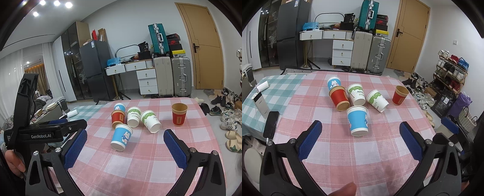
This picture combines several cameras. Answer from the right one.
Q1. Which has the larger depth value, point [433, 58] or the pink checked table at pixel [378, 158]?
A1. point [433, 58]

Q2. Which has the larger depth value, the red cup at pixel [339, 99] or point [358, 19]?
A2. point [358, 19]

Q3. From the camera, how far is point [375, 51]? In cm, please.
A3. about 156.2 centimeters

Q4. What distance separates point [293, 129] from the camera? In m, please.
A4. about 0.263 meters

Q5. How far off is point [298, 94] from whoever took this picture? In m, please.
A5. about 0.409 meters

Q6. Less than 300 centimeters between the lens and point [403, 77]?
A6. yes

